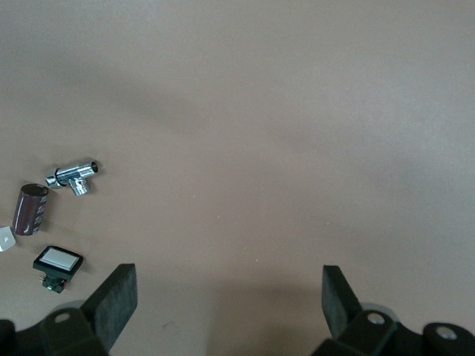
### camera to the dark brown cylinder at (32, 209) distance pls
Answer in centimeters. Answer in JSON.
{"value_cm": 39.2}

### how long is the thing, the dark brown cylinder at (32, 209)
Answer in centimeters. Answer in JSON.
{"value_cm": 6.9}

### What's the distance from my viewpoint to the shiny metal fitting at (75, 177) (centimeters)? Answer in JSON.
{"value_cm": 38.4}

